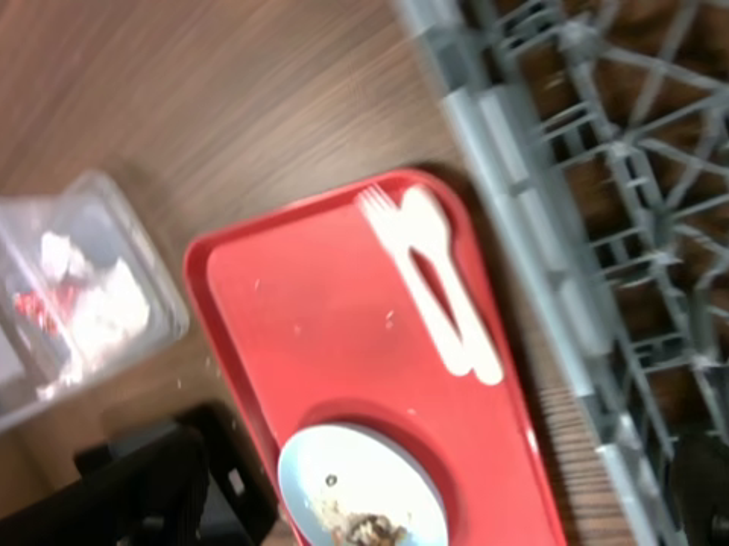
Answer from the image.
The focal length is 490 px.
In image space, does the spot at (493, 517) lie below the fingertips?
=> Yes.
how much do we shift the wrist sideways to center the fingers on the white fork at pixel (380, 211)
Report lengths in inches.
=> Left: 1.8 in.
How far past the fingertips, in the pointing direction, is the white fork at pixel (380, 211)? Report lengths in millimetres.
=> 276 mm.
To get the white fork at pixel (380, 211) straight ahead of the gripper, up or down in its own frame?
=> Down.
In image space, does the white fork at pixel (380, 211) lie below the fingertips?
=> No.
